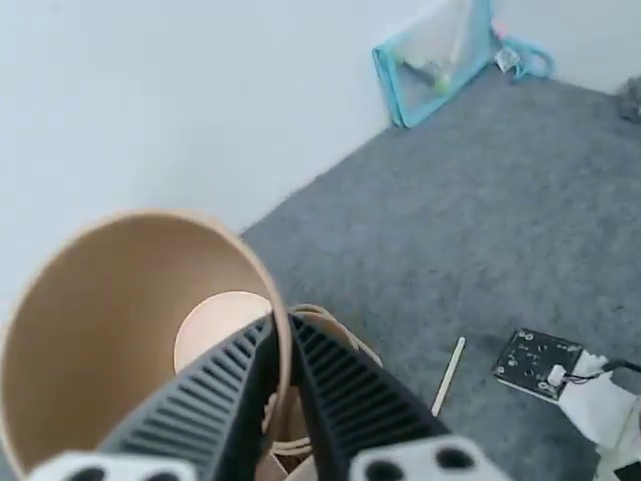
[INFO] range to the spot at (362,33): 22.3 inches
[INFO] the spot at (321,182) to the spot at (167,109) straight line: 7.5 inches
[INFO] farther from camera (the spot at (20,153) vs the spot at (167,109)): The spot at (167,109)
[INFO] real distance the spot at (390,221) to the spot at (43,159): 13.2 inches
[INFO] depth reading for the spot at (390,221): 19.3 inches
[INFO] line length the spot at (20,153) to the spot at (45,101): 1.9 inches
[INFO] the spot at (321,182) z-depth: 21.7 inches
[INFO] range to the spot at (45,101): 14.9 inches
